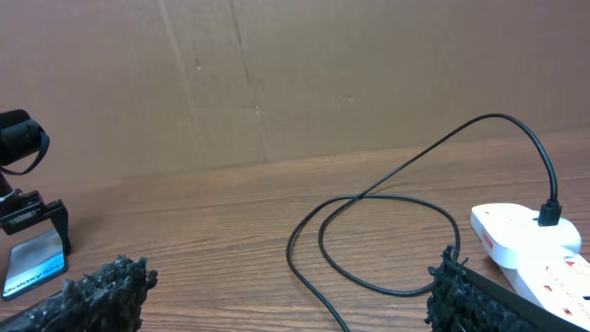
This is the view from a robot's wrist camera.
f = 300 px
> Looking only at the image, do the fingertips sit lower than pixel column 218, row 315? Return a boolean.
False.
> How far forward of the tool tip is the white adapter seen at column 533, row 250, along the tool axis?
I'd say 13.5 cm.
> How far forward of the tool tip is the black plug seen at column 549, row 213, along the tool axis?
I'd say 15.1 cm.
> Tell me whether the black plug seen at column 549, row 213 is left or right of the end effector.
Right, I think.
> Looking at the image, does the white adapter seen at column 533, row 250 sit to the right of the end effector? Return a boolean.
true
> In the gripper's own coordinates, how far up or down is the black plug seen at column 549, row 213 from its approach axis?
The gripper's vertical error to the black plug seen at column 549, row 213, expressed in its own frame, is 7.7 cm down.
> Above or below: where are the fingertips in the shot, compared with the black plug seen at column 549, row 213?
The fingertips appear below the black plug seen at column 549, row 213 in the shot.
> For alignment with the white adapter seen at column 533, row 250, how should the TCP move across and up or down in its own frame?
Move 21.1 cm to the right and 10.5 cm down.
